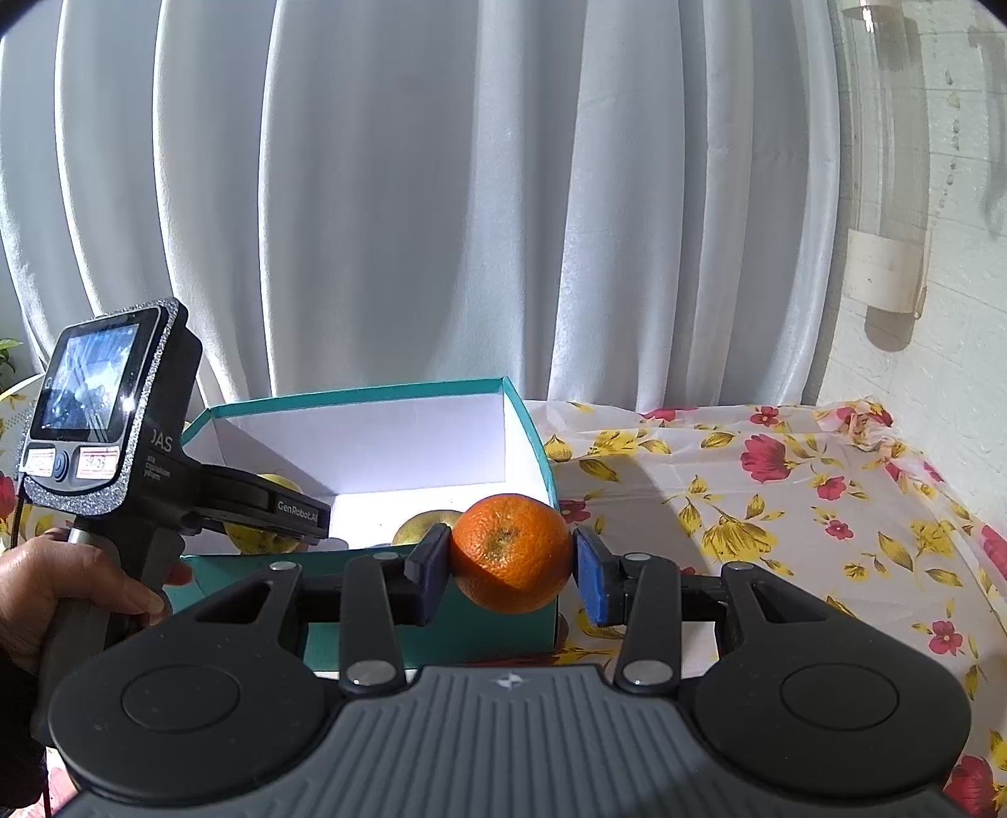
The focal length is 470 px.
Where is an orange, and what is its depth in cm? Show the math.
Location: (511, 552)
Edge pixels: (451, 554), (573, 554)
Size in pixels = 573 − 451 = 122 px
Actual size ≈ 3.2 cm
Depth = focal length × actual size / size in pixels = 470 × 3.2 / 122 = 12.3 cm
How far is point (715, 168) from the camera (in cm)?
44.3
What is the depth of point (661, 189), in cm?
45.3
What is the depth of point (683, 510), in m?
0.401
